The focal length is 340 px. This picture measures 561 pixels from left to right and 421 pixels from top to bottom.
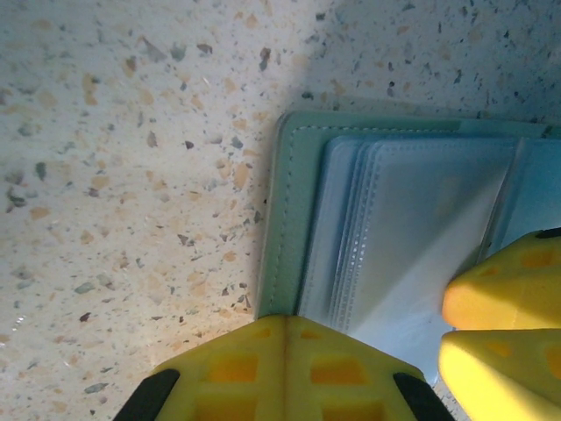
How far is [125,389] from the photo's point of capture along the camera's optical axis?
0.269ft

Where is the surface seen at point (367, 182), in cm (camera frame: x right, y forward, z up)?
(2.1, 8.1, 0.6)

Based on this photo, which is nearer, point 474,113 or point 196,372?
point 196,372

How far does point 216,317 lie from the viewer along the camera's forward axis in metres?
0.086

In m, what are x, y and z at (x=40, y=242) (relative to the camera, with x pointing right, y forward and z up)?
(-0.044, 0.062, -0.006)

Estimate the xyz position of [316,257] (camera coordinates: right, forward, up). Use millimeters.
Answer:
(9, 85, -12)

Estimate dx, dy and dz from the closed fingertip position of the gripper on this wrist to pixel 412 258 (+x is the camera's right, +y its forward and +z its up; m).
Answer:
(0.037, 0.005, 0.020)

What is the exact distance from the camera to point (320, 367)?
0.070 meters

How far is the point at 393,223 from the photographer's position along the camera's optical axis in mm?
89

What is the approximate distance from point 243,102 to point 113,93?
2.4 centimetres

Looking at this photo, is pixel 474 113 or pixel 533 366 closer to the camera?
pixel 533 366

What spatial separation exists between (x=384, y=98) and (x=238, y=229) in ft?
0.160

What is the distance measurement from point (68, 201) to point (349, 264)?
0.064 meters

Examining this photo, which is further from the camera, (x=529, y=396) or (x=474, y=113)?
(x=474, y=113)

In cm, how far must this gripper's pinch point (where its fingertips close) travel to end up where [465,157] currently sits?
7.0

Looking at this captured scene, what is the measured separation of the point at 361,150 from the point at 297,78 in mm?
21

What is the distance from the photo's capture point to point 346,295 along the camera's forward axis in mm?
92

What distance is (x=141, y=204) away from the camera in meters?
0.068

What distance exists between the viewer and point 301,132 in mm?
75

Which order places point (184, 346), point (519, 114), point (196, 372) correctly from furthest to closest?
1. point (519, 114)
2. point (184, 346)
3. point (196, 372)

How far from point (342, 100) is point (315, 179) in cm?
2.0

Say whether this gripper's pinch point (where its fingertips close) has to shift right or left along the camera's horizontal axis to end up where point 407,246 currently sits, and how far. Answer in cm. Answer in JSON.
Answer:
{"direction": "right", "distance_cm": 3.4}

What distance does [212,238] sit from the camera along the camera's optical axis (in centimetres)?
7.8

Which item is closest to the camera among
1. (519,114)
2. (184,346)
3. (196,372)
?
(196,372)

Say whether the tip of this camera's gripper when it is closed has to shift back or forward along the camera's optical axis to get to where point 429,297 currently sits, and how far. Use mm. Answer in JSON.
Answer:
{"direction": "forward", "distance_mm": 17}

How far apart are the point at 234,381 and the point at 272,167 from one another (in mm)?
46

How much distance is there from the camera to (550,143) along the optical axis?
11.6 cm
